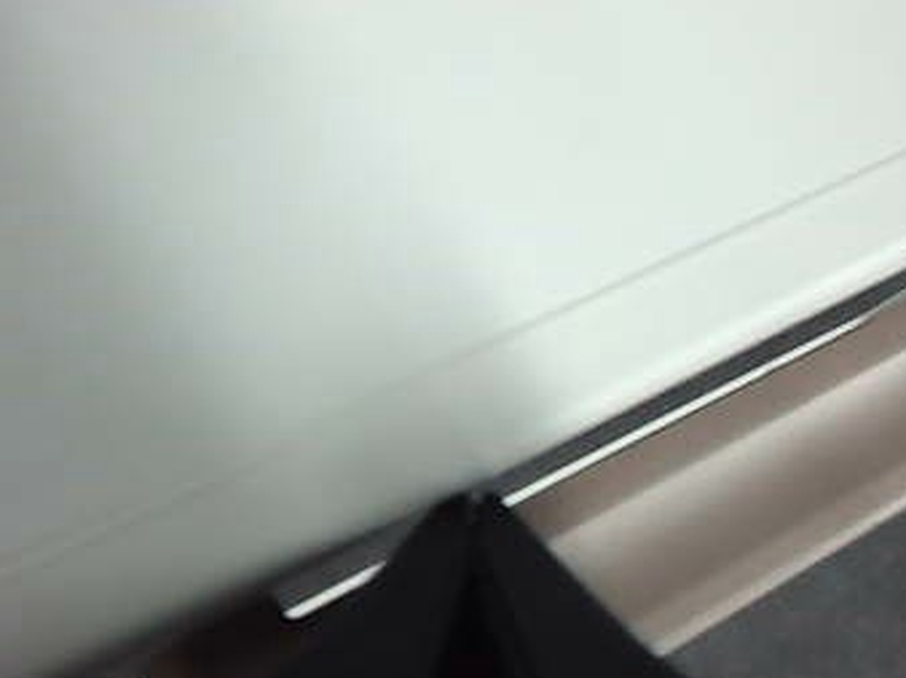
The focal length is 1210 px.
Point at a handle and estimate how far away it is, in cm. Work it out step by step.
Location: (853, 435)
Opposite edges: (786, 367), (878, 525)
Apparent size = sqrt((878 - 786)**2 + (525 - 367)**2) = 183 px
Actual size ~ 2.3 cm
Distance = focal length * actual size / apparent size = 1210 * 2.3 / 183 = 15.2 cm
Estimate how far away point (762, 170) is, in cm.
13.6
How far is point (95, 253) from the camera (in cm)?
11.3
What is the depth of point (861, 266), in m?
0.14
